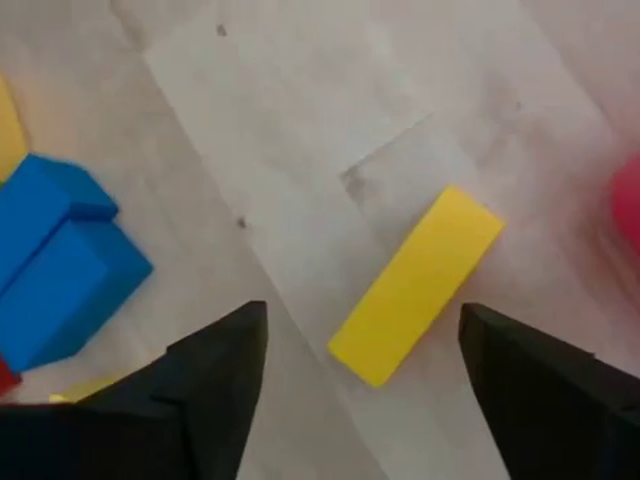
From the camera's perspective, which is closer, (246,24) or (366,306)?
(366,306)

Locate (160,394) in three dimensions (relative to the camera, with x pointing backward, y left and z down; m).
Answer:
(-0.060, 0.022, 0.021)

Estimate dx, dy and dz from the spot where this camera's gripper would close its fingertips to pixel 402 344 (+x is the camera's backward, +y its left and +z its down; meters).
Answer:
(-0.043, -0.016, 0.018)

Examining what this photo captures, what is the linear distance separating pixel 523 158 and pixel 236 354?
5.18 inches

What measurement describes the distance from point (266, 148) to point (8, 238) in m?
0.11

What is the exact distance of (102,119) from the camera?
198mm

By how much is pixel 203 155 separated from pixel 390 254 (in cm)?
9.0

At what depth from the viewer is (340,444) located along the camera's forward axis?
171 mm

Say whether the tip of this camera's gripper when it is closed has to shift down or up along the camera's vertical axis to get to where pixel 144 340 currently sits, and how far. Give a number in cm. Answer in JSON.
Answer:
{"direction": "down", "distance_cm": 2.5}

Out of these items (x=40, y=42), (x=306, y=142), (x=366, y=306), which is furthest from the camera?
(x=40, y=42)

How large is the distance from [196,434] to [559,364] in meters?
0.06

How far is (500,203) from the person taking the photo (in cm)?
16.0

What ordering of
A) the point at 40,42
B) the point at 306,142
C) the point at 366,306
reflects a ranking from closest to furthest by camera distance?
the point at 366,306 → the point at 306,142 → the point at 40,42

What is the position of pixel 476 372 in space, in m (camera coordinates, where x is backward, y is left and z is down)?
(-0.097, -0.036, 0.030)

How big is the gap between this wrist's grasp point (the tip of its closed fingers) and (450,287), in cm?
5.1

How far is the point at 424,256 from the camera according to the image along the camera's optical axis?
0.15m

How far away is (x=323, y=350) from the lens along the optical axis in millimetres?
174

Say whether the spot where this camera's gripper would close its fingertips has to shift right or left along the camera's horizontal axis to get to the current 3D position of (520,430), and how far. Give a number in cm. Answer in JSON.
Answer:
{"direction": "right", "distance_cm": 2.5}

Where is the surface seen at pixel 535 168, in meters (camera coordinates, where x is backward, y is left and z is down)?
(-0.157, -0.080, -0.026)

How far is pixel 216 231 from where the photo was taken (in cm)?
18.5

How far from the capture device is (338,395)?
172 millimetres

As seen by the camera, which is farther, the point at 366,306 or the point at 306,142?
the point at 306,142

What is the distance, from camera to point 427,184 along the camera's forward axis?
16.6cm

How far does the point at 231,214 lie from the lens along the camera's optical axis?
183mm

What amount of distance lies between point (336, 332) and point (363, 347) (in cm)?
1.1

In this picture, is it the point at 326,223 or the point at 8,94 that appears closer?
the point at 326,223

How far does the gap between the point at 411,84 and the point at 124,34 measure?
0.13 m
